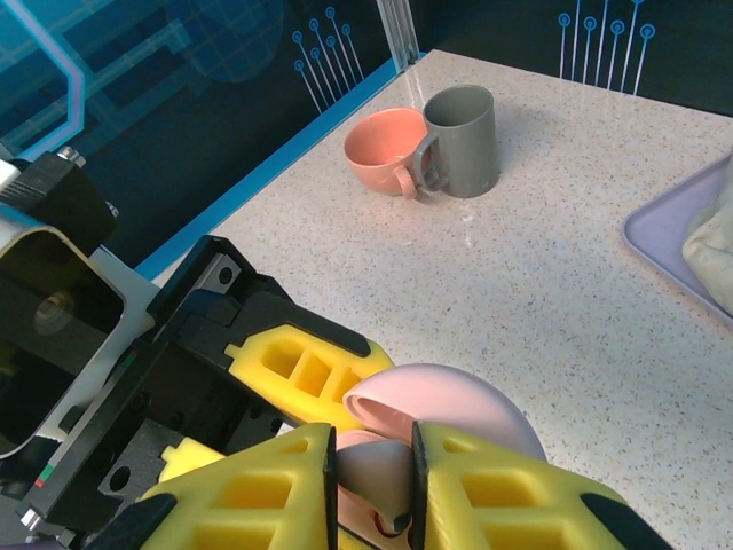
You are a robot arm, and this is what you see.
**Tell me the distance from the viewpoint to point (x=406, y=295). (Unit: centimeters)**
Approx. 52.4 cm.

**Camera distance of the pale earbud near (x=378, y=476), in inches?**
Approx. 3.2 in.

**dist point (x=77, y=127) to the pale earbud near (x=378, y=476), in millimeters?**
Approx. 686 mm.

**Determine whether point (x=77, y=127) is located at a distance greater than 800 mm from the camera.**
No.

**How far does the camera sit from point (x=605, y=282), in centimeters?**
Approx. 45.8 cm.

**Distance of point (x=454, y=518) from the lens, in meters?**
Approx. 0.057 m.

